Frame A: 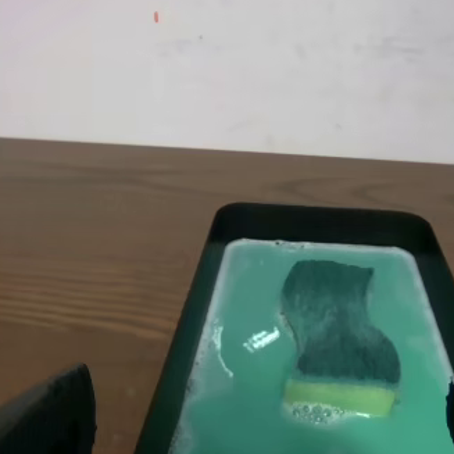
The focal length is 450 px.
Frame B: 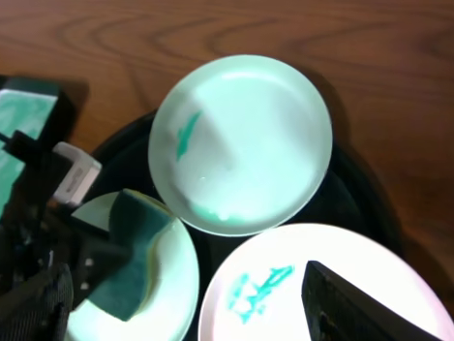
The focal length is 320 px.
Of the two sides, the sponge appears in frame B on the left.
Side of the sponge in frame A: right.
